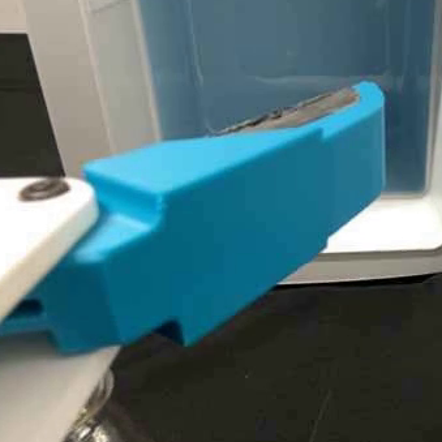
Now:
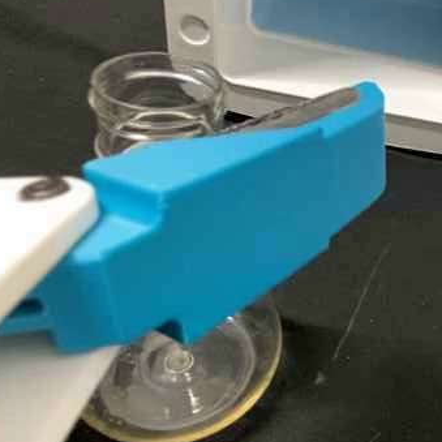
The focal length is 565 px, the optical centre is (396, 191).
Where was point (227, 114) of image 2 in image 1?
hidden
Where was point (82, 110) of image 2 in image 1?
hidden
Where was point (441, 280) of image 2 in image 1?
[385, 418]
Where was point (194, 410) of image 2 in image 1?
out of view
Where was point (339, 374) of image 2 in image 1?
out of view
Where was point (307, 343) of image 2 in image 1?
out of view
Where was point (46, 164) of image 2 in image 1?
out of view
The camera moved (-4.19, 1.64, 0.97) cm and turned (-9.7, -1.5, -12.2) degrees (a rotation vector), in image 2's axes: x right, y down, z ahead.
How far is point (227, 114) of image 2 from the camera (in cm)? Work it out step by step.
In image 1: hidden, so can't triangulate
Depth by eye: about 38.3 cm
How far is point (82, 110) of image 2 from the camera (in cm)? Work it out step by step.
In image 1: hidden, so can't triangulate
Depth by eye: about 36.4 cm
